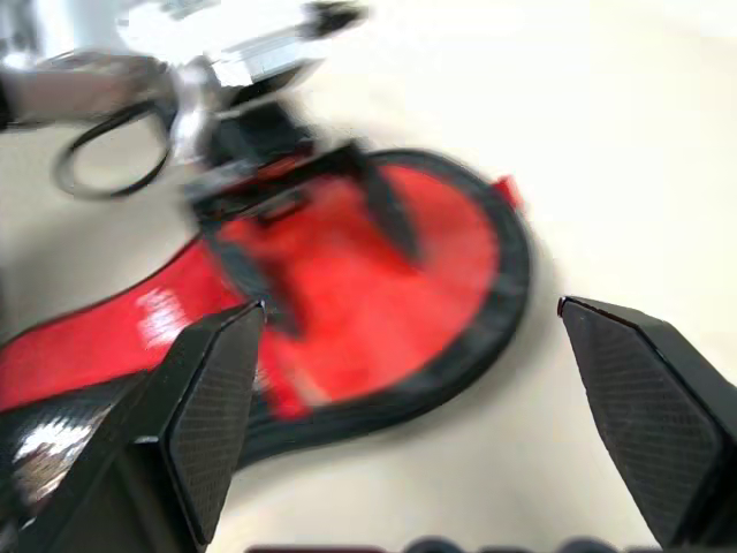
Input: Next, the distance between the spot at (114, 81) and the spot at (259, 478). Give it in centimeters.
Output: Roughly 19.9 cm.
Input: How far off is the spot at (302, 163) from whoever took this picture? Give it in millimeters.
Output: 227 mm or so.
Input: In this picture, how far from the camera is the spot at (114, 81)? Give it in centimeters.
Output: Approximately 21.4 cm.
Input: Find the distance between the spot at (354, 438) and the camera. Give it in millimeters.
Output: I'd say 199 mm.
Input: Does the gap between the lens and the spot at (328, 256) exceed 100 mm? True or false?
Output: true
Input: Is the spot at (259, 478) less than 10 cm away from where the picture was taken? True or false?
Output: false
